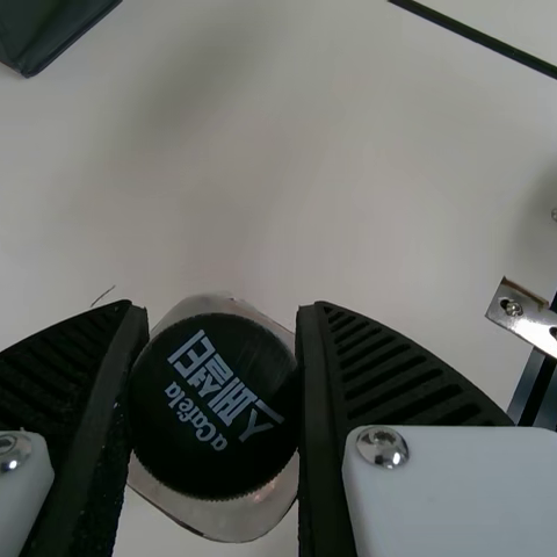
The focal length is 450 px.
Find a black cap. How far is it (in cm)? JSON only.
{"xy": [214, 385], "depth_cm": 9.7}
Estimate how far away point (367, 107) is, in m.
0.40
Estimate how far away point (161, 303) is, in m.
0.32
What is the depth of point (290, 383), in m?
0.10
